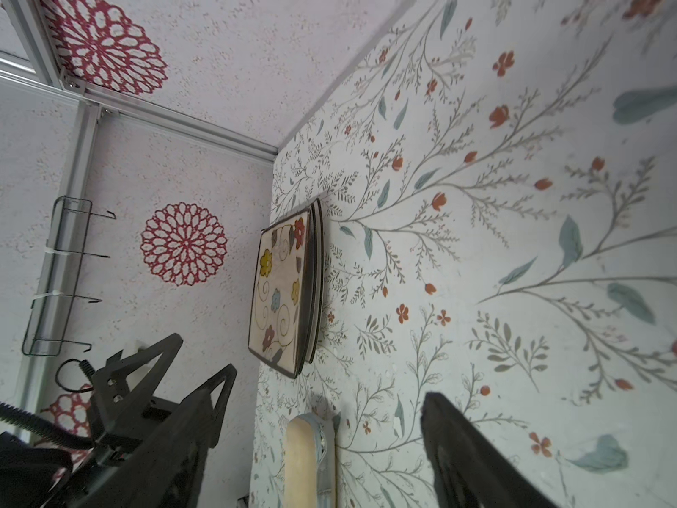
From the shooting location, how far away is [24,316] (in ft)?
1.414

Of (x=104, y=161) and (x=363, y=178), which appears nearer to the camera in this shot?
(x=363, y=178)

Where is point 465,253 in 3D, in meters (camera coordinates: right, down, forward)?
(0.102, -0.001, 0.239)

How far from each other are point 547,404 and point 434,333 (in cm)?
8.5

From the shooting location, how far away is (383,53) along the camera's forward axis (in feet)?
1.178

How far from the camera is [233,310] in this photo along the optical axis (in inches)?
24.87

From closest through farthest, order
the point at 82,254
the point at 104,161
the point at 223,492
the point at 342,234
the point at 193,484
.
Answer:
the point at 193,484, the point at 342,234, the point at 82,254, the point at 104,161, the point at 223,492

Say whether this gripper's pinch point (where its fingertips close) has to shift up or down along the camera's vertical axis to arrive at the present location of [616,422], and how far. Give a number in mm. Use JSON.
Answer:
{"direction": "down", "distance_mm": 33}

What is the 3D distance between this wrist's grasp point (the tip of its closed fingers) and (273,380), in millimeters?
468

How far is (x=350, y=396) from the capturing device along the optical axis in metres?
0.335

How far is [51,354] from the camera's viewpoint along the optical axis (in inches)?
16.79

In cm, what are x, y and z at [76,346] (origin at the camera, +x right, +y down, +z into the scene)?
(-45.8, 15.0, 46.5)

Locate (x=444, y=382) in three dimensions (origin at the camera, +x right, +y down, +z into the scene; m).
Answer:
(0.085, 0.097, 0.241)

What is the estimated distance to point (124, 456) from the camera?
0.239 metres

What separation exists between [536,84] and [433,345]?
200 mm

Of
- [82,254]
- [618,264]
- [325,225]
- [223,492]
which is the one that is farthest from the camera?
[223,492]

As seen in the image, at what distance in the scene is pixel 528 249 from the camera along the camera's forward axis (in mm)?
202

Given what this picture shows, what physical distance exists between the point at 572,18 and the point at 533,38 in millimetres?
22

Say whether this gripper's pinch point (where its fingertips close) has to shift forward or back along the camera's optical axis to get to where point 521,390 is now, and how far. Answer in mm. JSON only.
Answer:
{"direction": "forward", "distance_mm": 101}

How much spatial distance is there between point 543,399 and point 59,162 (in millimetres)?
736

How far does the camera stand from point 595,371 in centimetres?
16.8

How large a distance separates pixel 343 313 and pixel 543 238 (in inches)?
8.92

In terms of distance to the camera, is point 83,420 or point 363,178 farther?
point 83,420

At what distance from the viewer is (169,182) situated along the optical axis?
1.916ft

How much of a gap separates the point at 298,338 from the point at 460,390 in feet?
0.646

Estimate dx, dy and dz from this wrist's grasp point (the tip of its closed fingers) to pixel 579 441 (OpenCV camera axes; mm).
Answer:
(142, 49, 75)

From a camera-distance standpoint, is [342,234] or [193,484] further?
[342,234]
